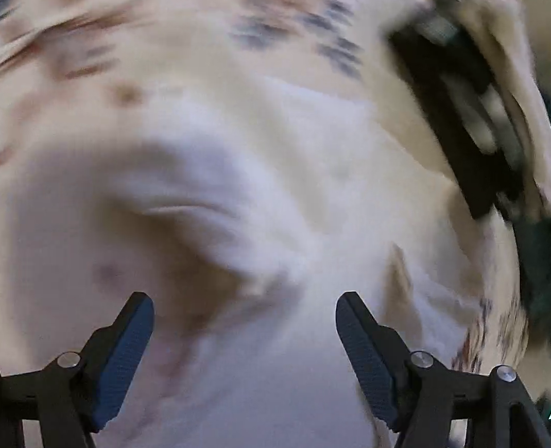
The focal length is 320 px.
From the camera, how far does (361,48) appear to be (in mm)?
282

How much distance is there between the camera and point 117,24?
0.141 metres

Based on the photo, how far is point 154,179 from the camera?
15.3 centimetres

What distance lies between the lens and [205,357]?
0.163 meters

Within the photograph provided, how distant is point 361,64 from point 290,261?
8.36 inches

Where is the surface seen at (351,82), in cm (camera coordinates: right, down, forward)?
(7.2, -12.8, 26.1)

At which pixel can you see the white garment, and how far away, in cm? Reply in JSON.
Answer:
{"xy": [220, 402], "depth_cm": 16.0}

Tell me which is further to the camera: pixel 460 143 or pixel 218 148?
pixel 460 143

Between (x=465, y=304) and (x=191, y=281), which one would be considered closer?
(x=191, y=281)

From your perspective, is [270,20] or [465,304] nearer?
[270,20]

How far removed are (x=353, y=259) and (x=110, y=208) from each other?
6.88 inches

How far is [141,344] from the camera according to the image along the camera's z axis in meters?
0.092

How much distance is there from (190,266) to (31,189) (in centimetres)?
9.3

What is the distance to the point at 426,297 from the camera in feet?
1.023

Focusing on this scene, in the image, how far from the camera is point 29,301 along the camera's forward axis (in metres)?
0.111

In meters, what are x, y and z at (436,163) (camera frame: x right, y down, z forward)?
(0.205, -0.073, 0.354)

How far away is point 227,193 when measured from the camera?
0.584ft

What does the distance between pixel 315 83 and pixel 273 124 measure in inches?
2.53
